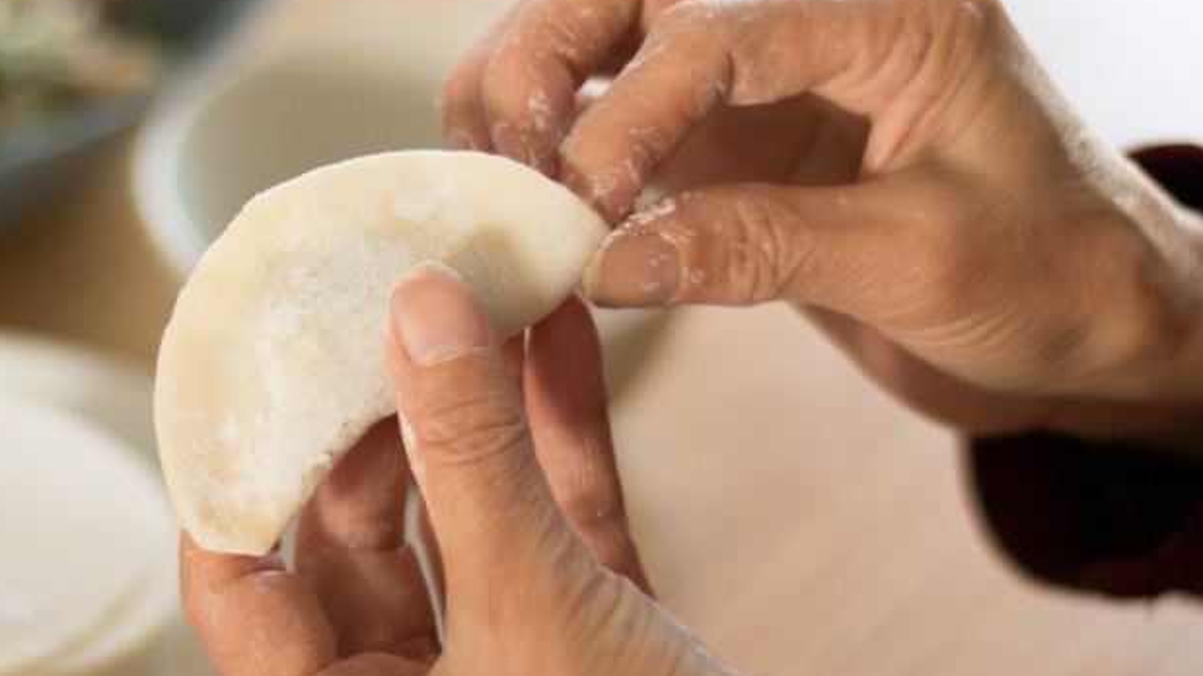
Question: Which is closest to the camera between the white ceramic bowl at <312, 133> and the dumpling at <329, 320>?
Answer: Closer: the dumpling

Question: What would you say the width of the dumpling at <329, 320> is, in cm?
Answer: Around 4.0 cm, I'd say.

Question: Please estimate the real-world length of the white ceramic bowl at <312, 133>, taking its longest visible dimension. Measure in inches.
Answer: around 4.5 in

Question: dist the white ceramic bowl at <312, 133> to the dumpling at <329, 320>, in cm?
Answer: I'd say 11.3 cm.

